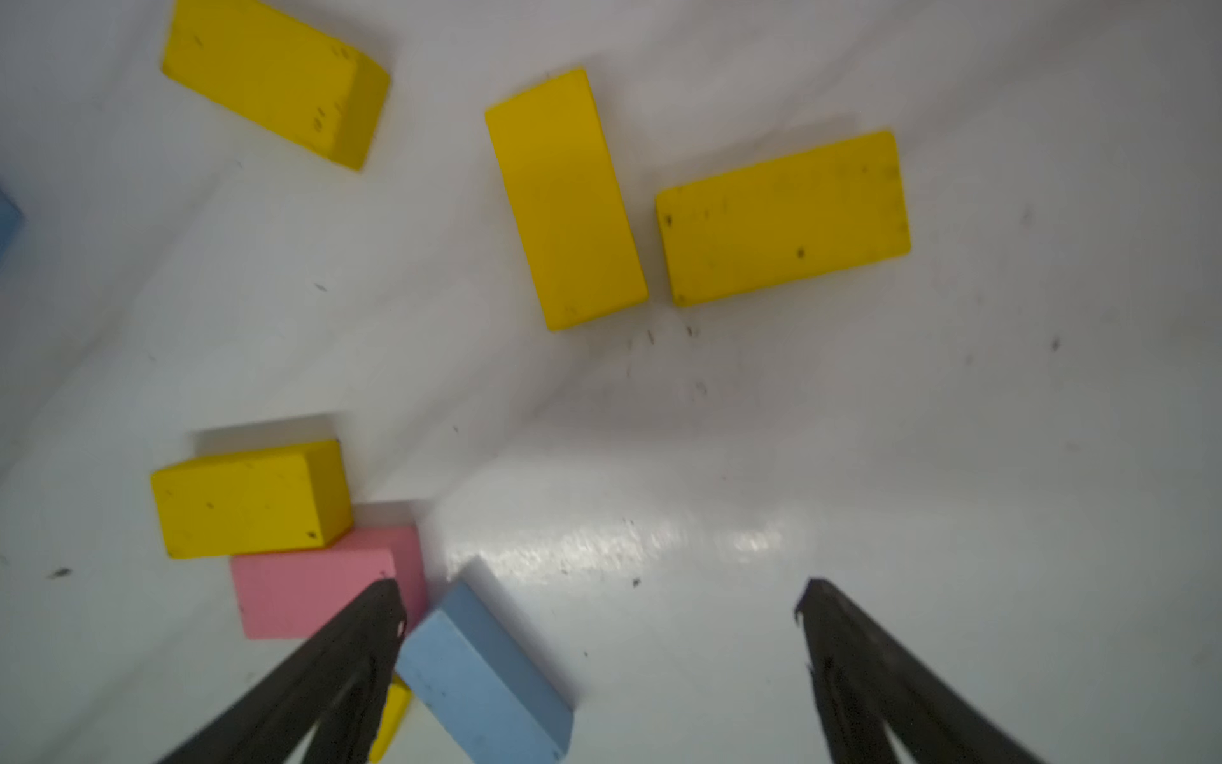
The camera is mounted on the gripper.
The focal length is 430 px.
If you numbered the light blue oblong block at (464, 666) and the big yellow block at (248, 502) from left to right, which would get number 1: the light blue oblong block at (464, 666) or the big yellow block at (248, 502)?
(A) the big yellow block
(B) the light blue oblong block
A
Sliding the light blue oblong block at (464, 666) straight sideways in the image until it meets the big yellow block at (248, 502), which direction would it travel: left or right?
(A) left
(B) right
A
